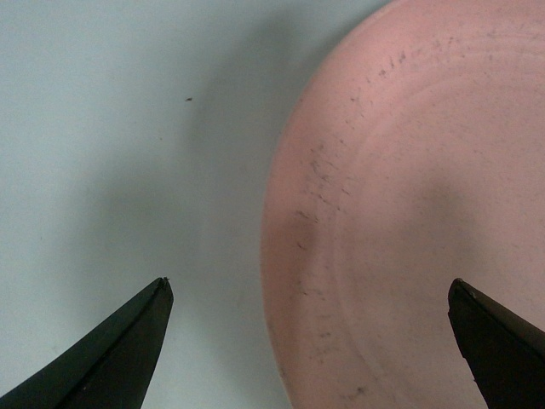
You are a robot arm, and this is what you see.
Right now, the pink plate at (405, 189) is 0.08 m from the gripper tips.
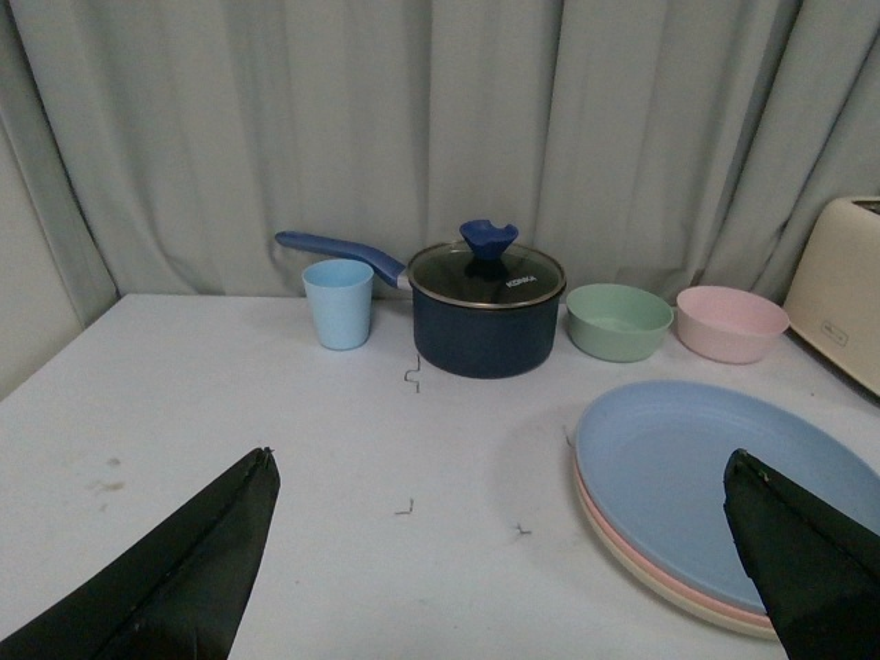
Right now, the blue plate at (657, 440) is 0.42 m from the gripper tips.
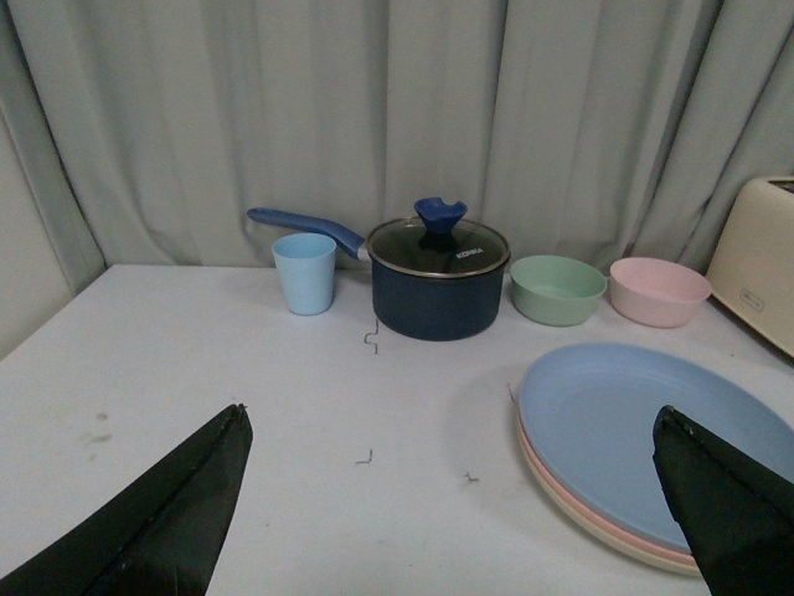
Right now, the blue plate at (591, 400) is 0.42 m from the gripper tips.
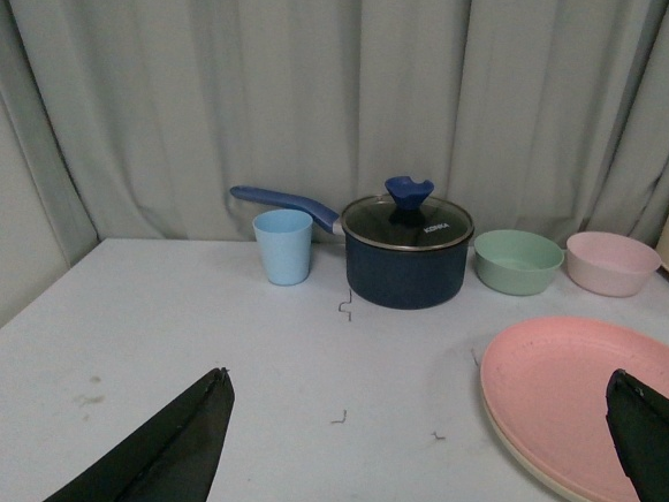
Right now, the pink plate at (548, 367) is 0.41 m from the gripper tips.
